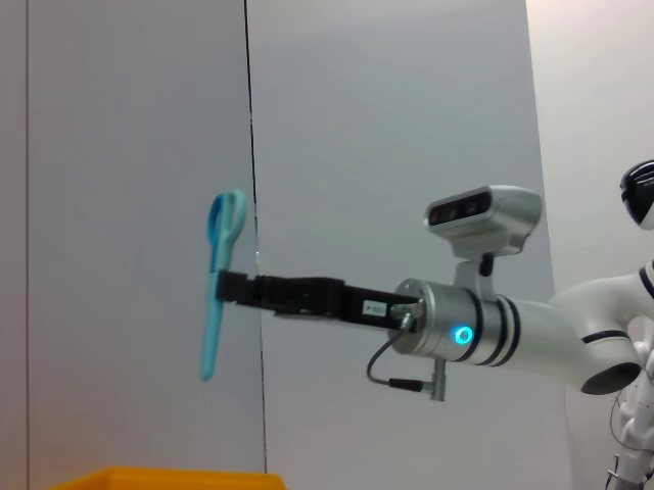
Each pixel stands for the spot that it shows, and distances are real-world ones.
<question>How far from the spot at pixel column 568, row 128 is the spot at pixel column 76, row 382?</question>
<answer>2278 mm.</answer>
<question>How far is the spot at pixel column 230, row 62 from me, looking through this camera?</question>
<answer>918 mm.</answer>
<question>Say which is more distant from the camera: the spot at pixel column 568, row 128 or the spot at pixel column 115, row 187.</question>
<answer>The spot at pixel column 568, row 128.</answer>
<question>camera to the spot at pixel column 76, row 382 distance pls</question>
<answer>583 mm.</answer>
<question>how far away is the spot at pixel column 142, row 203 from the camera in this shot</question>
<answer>697 mm.</answer>
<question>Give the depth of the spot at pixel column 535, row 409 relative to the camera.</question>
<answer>772 mm.</answer>
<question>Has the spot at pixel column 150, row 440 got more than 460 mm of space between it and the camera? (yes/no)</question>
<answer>Yes.</answer>
